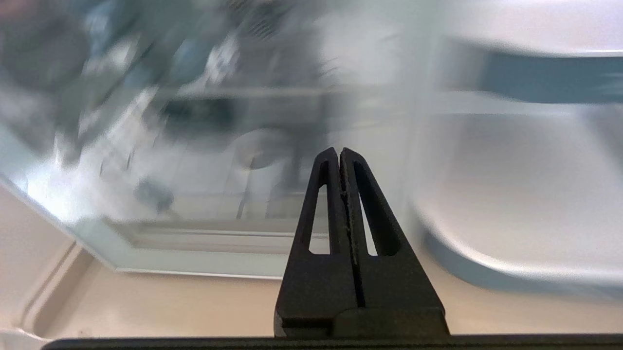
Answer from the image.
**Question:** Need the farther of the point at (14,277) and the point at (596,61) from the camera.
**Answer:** the point at (14,277)

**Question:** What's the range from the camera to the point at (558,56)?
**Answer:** 11.0 inches

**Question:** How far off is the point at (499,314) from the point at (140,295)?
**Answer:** 18.1 inches

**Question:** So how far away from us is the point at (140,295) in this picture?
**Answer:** 16.8 inches

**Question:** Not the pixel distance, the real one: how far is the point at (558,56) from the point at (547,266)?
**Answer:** 8.9 inches

